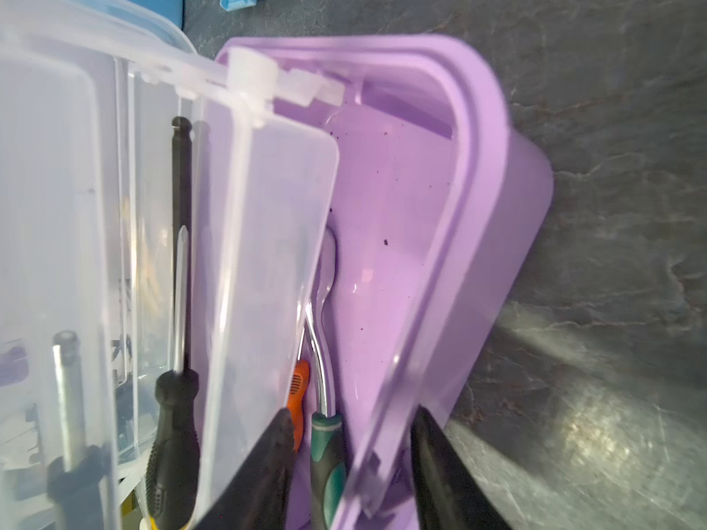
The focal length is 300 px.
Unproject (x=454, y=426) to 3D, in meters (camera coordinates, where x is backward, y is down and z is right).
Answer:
(-0.155, 0.076, 0.051)

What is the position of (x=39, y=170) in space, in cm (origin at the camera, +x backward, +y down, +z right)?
(-8.5, -2.5, -9.1)

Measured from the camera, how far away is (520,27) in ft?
0.38

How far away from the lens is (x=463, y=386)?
0.15m

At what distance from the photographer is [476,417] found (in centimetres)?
14.7

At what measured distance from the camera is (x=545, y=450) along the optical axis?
0.13 m

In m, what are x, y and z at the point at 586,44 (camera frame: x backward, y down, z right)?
(-0.104, -0.072, 0.081)

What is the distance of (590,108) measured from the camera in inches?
4.16

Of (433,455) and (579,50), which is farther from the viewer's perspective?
(579,50)

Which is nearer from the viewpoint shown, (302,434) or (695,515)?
(695,515)

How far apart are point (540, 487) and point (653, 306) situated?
3.30 inches

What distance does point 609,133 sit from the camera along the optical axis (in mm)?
103

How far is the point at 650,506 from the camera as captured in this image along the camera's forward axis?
4.28 inches

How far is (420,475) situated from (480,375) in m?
0.07

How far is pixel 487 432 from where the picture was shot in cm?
14.5

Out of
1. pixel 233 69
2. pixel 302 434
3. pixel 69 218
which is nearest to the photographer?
pixel 233 69

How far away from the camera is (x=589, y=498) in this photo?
0.396ft

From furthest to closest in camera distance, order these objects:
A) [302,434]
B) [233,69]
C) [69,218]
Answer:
[302,434], [69,218], [233,69]

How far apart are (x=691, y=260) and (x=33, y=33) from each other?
19.0 cm

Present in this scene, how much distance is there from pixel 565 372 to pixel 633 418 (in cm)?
2.2

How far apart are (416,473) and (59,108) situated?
0.14m

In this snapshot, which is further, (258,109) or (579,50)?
(579,50)

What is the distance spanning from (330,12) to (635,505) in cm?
25.7
